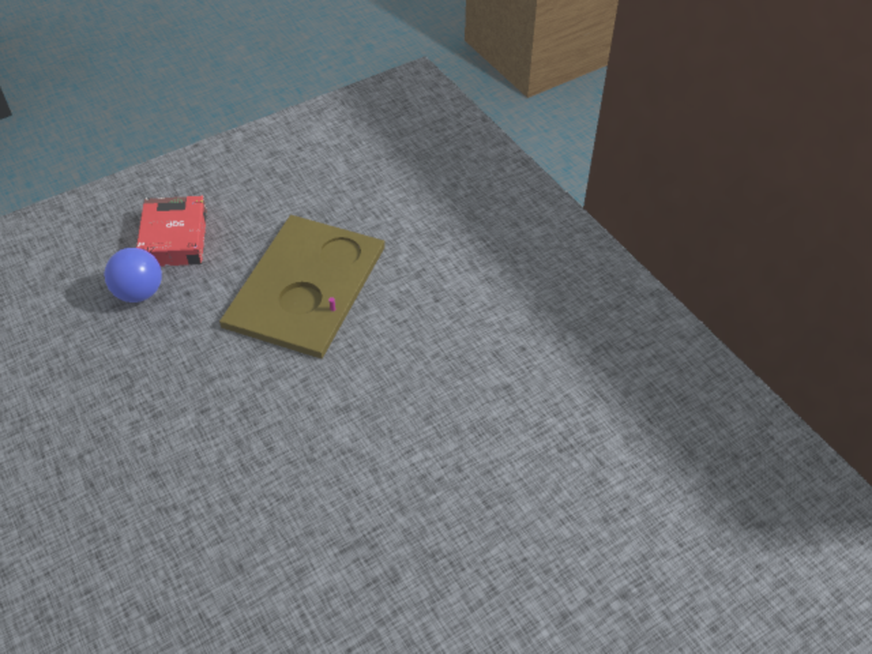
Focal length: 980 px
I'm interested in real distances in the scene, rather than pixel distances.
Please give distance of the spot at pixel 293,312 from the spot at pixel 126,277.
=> about 12.9 centimetres
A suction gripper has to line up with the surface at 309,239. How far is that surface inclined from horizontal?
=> about 0 deg
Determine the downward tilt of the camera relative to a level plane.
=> about 51 deg
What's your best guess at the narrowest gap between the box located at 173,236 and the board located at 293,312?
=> about 4.7 centimetres
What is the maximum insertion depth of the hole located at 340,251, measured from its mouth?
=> about 0.3 centimetres
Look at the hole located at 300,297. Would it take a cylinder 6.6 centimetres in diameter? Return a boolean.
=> false
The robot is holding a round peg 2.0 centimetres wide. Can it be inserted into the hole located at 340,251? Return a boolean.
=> true
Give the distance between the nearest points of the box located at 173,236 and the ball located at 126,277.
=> about 0.6 centimetres
